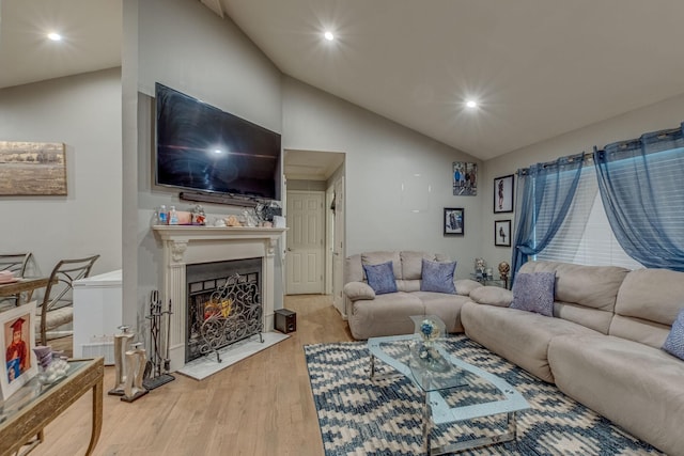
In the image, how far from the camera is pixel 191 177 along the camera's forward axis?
9.06ft

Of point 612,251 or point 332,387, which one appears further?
point 612,251

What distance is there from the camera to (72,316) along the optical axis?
114 inches

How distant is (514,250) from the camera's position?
12.7 ft

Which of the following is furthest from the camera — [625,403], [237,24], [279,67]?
[279,67]

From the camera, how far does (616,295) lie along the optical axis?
2.57m

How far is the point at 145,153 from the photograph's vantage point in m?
2.48

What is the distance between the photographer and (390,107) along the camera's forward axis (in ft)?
13.0

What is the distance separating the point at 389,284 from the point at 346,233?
37.3 inches

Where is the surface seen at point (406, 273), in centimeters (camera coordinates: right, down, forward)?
(89, 63, 405)

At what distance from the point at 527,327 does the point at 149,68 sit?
391 cm

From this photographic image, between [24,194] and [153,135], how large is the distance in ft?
6.88

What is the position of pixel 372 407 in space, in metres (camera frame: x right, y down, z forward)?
(0.21, 1.27, 2.09)

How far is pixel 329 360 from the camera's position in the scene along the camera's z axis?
2.85 metres

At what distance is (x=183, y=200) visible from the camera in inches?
109

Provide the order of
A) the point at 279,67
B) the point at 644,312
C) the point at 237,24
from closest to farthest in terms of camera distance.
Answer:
the point at 644,312, the point at 237,24, the point at 279,67

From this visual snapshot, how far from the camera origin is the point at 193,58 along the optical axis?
2.86 meters

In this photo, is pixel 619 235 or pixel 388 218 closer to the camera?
pixel 619 235

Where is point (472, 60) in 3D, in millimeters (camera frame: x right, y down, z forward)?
(1178, -1510, 2666)

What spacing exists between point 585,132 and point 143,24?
4.28 meters

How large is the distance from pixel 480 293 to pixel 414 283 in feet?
2.86

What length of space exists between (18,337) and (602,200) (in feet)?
13.6

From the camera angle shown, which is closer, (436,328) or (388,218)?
(436,328)
